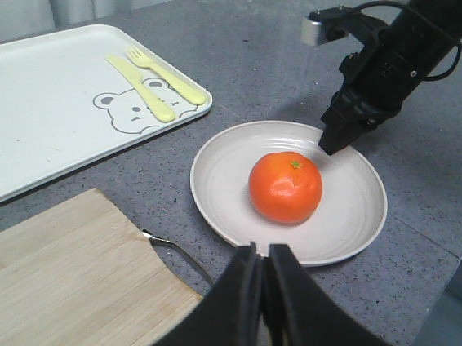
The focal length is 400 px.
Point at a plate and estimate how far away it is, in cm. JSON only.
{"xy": [348, 218], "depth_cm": 41.2}
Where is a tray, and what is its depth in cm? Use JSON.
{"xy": [71, 109], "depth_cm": 47.3}
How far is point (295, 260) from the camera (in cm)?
11.0
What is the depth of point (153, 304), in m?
0.301
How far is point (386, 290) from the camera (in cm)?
35.8
